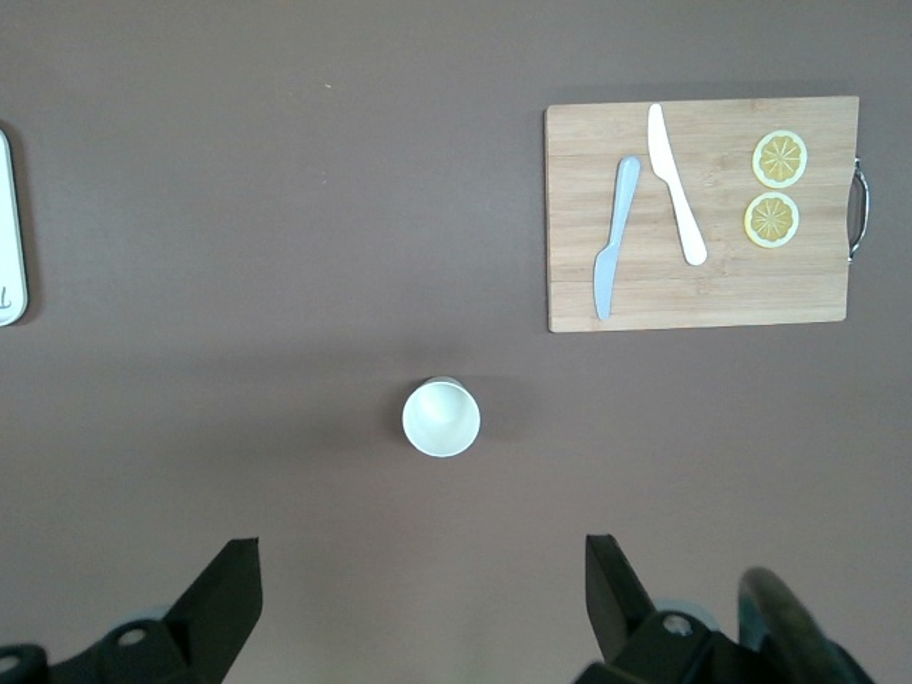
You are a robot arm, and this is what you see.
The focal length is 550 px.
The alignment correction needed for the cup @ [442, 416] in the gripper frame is 0.1 in left and 2.7 in down.
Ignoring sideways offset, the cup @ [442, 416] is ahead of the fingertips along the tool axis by 17.0 in.
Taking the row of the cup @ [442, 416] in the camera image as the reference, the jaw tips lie below it.
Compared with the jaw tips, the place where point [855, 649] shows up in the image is lower.
